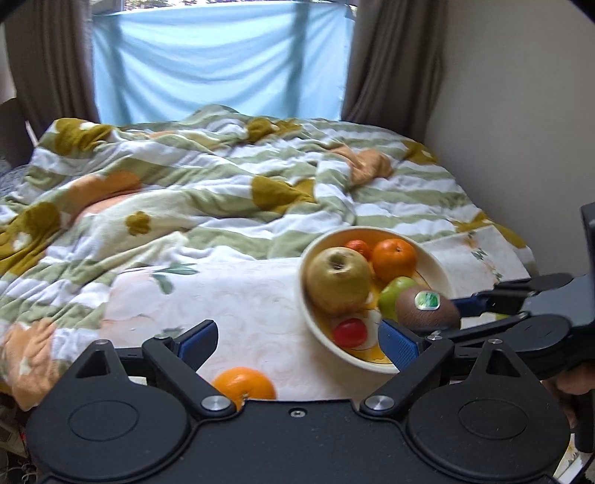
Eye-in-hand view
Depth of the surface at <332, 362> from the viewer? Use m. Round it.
Roughly 0.27 meters from the viewpoint.
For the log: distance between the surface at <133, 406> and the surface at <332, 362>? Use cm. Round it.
Roughly 24 centimeters.
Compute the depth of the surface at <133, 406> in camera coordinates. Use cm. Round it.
Around 5 centimeters.
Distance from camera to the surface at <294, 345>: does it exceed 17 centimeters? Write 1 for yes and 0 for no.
1
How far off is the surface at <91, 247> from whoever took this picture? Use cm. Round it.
Approximately 52 centimeters.
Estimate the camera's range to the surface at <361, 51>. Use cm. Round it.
Roughly 100 centimeters.
